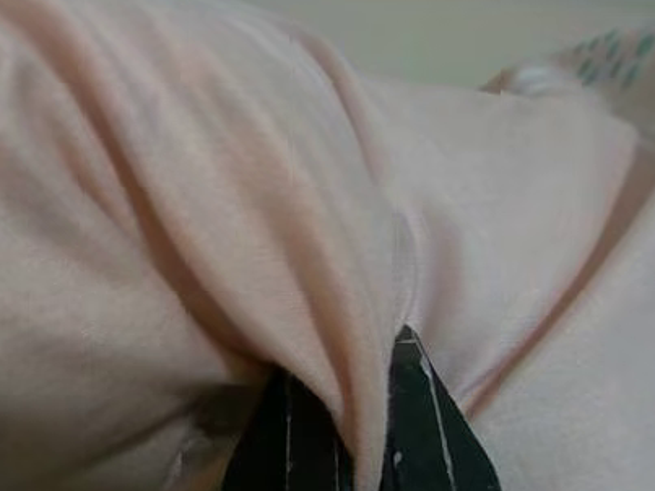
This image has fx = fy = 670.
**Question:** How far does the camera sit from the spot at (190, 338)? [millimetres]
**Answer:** Roughly 78 mm.

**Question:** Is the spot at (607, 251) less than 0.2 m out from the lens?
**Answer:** yes

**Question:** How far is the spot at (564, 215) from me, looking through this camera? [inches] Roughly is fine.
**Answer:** I'd say 5 in.

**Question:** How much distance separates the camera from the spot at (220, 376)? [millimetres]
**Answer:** Looks like 83 mm.

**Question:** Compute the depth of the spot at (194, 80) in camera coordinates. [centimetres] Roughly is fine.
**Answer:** Roughly 8 cm from the viewpoint.

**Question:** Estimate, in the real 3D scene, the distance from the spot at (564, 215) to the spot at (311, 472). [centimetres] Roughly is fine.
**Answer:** Roughly 8 cm in a straight line.

